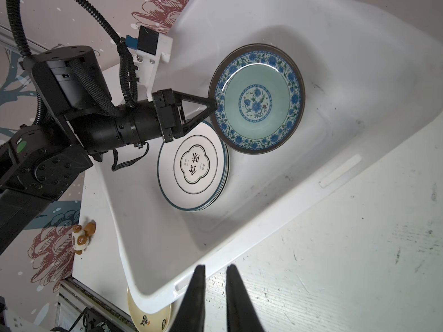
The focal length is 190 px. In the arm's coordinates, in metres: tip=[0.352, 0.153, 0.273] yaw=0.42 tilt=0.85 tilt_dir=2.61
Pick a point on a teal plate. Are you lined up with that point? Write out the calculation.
Teal plate: at (257, 99)
Spot straight below the gripper: (300, 225)
Error right in the picture ≈ -0.034 m
Error up in the picture ≈ 0.179 m
Picture right, in the arm's axes = (cos(yaw), sin(yaw)) = (cos(0.42), sin(0.42)) = (0.913, 0.408)
Picture up, in the arm's axes = (-sin(yaw), cos(yaw)) = (-0.408, 0.913)
Move = error right × picture right + error up × picture up = -0.034 × (0.913, 0.408) + 0.179 × (-0.408, 0.913) = (-0.104, 0.150) m
Target = tip + move = (0.352, 0.153) + (-0.104, 0.150) = (0.248, 0.303) m
Length of the move = √((-0.104)² + 0.150²) = 0.183 m
Lined up (within 0.02 m)? 0.183 ≥ 0.02, so no
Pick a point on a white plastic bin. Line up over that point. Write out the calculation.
White plastic bin: at (341, 175)
Spot straight below the gripper: (300, 225)
Error right in the picture ≈ 0.060 m
Error up in the picture ≈ 0.054 m
Picture right, in the arm's axes = (cos(yaw), sin(yaw)) = (cos(0.42), sin(0.42)) = (0.913, 0.408)
Picture up, in the arm's axes = (-sin(yaw), cos(yaw)) = (-0.408, 0.913)
Move = error right × picture right + error up × picture up = 0.060 × (0.913, 0.408) + 0.054 × (-0.408, 0.913) = (0.033, 0.074) m
Target = tip + move = (0.352, 0.153) + (0.033, 0.074) = (0.385, 0.227) m
Length of the move = √(0.033² + 0.074²) = 0.081 m
Lined up to begin with (within 0.02 m)? 0.081 ≥ 0.02, so no
